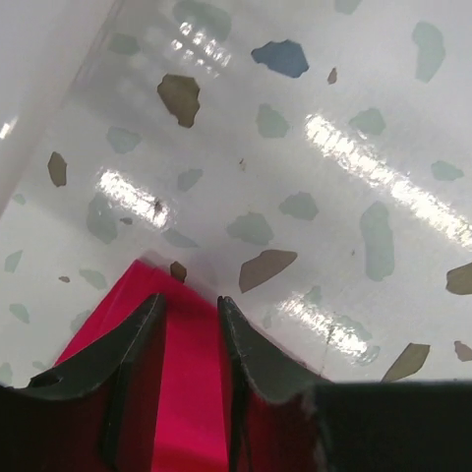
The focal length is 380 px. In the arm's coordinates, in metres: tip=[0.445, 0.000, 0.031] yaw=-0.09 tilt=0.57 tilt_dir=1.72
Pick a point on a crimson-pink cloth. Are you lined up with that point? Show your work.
Crimson-pink cloth: pixel (191, 432)
Where the gripper would land: (195, 291)
Error right in the image ≈ -0.002 m
Error up in the image ≈ -0.074 m
Image right, in the arm's axes = (cos(yaw), sin(yaw)) = (cos(-0.09), sin(-0.09)) = (0.996, -0.090)
Image up, in the arm's axes = (-sin(yaw), cos(yaw)) = (0.090, 0.996)
Move = error right * image right + error up * image up = -0.002 * (0.996, -0.090) + (-0.074) * (0.090, 0.996) = (-0.009, -0.074) m
New position = tip + move = (0.445, 0.000) + (-0.009, -0.074) = (0.436, -0.074) m
Distance to move = sqrt((-0.009)^2 + (-0.074)^2) = 0.075 m
Lined up (within 0.02 m)? 0.075 >= 0.02, so no
